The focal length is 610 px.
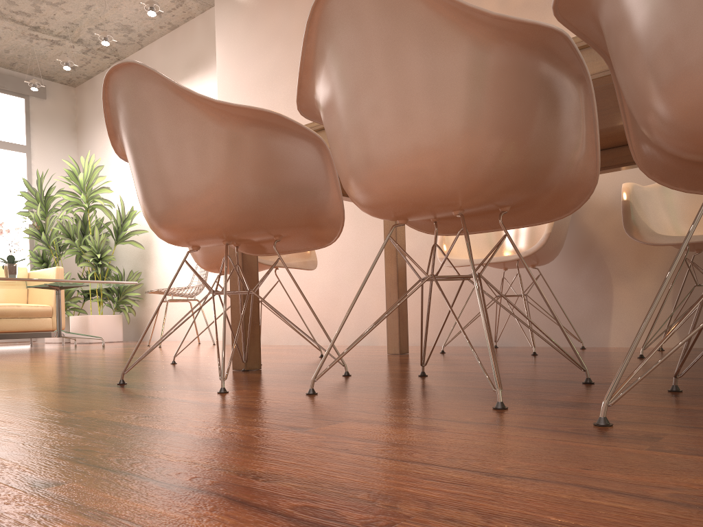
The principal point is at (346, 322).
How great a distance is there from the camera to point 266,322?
4681mm

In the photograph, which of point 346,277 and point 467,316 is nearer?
point 467,316

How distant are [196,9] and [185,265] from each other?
2.62 m

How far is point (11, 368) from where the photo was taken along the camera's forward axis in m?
2.70

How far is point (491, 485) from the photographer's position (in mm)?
618

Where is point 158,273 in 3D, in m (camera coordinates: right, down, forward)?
(-2.16, -0.56, 6.92)

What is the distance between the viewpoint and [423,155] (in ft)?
4.03

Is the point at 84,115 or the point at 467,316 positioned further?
the point at 84,115

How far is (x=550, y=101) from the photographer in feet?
4.18

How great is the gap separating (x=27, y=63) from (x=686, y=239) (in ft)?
27.3

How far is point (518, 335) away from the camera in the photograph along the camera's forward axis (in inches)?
131

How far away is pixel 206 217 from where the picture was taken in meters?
1.62

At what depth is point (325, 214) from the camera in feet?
5.96

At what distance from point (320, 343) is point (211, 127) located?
2.83 m

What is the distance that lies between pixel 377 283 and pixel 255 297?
182 cm

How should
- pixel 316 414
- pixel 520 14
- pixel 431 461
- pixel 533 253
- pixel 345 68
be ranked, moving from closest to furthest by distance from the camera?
pixel 431 461
pixel 316 414
pixel 345 68
pixel 533 253
pixel 520 14

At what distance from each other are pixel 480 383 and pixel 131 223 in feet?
20.1

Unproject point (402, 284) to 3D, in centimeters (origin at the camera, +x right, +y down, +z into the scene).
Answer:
(27, -18, 293)

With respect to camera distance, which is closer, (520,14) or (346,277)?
(520,14)

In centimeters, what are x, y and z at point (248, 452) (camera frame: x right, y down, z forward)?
(-13, 17, 81)

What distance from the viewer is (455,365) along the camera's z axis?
2.17m

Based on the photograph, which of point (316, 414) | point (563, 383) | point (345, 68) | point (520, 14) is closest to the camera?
point (316, 414)

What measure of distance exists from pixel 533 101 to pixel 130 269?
679 cm
